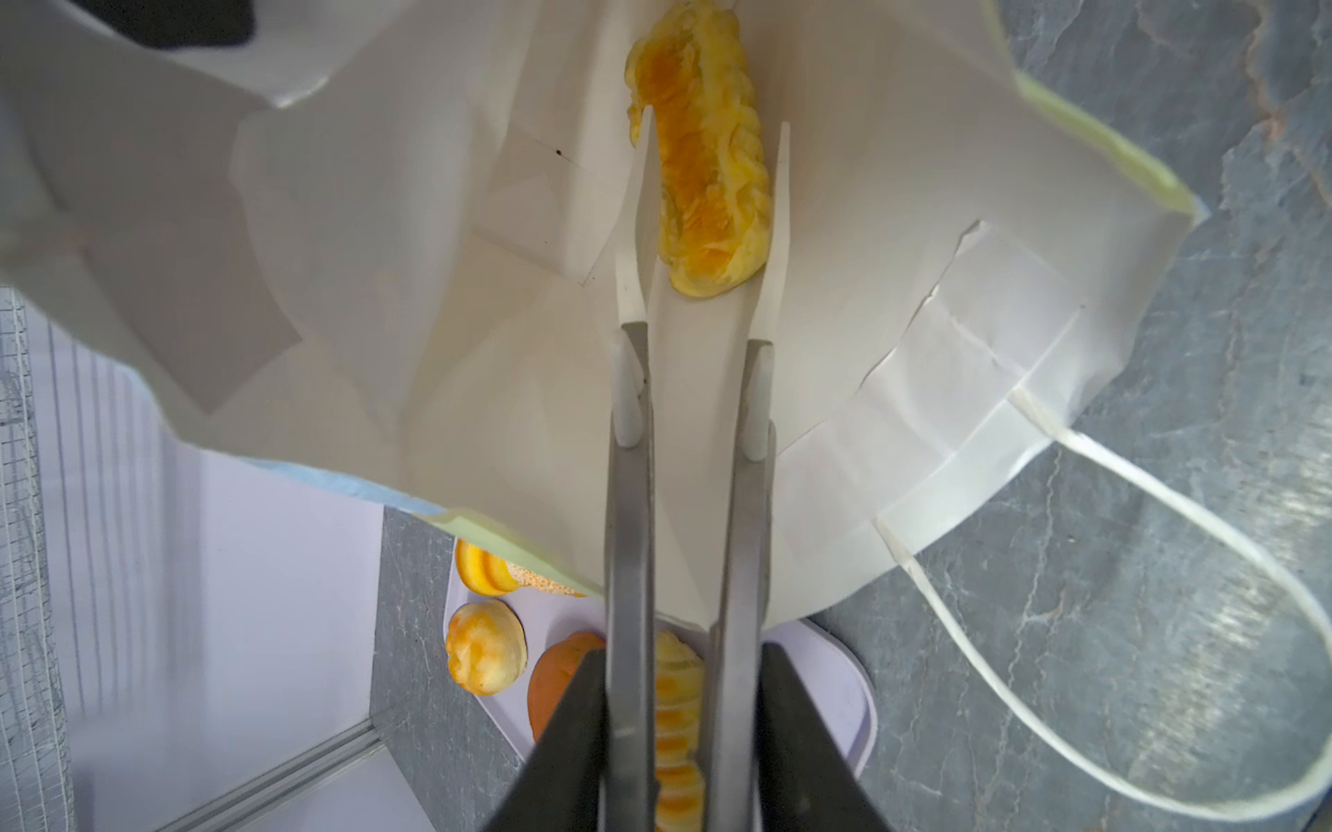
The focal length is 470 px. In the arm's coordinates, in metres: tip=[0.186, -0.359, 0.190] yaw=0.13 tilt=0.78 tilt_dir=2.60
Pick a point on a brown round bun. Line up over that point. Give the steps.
Brown round bun: at (557, 665)
Where the gripper would land: (886, 511)
Offset right in the image: about -0.215 m
Offset up in the image: about -0.127 m
Image right, in the arm's axes = (cos(yaw), sin(yaw)) = (cos(0.13), sin(0.13)) = (0.992, 0.130)
Image up, in the arm's axes = (-sin(yaw), cos(yaw)) = (-0.130, 0.992)
Move = offset right * image right + offset up * image up = -0.215 * (0.992, 0.130) + (-0.127) * (-0.130, 0.992) = (-0.197, -0.154) m
Target = tip + move = (0.186, -0.359) + (-0.197, -0.154) = (-0.011, -0.513) m
Distance to move = sqrt((-0.197)^2 + (-0.154)^2) = 0.250 m
Lined up before moving (within 0.02 m)? 0.250 >= 0.02, so no
